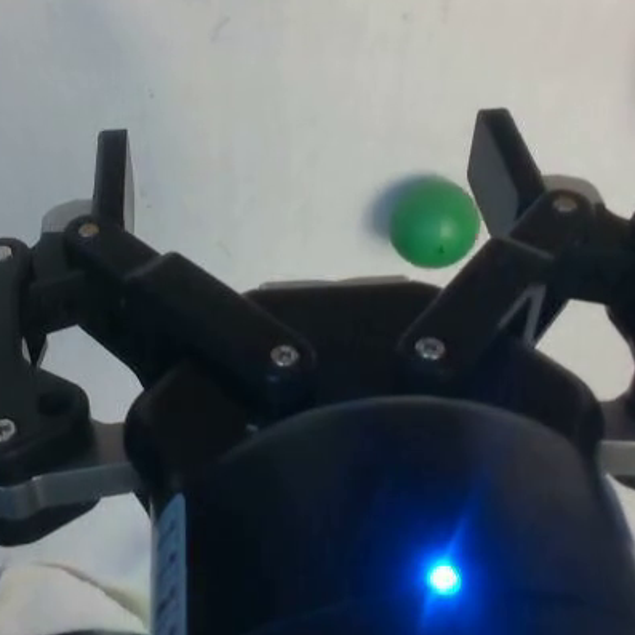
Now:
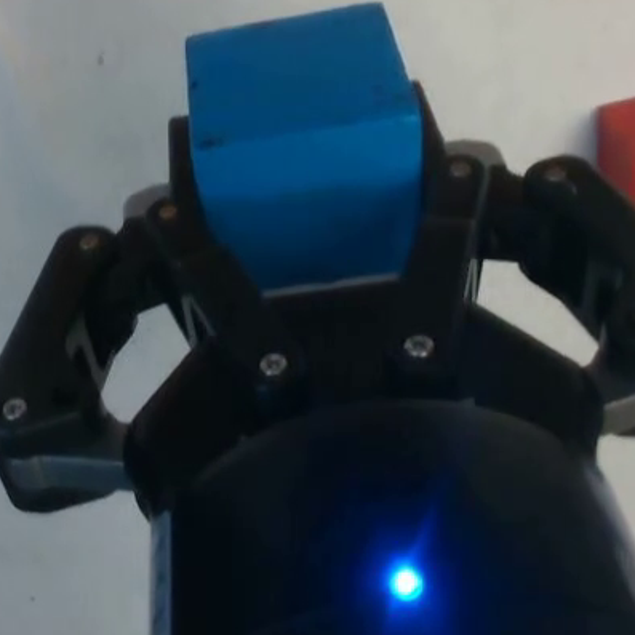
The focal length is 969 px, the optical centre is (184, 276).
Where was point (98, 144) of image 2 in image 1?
out of view
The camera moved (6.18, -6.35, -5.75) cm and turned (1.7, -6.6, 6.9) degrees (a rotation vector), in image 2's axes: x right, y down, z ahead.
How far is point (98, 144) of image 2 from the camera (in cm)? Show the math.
In image 1: out of view, so can't triangulate
Depth by eye ≈ 46.9 cm
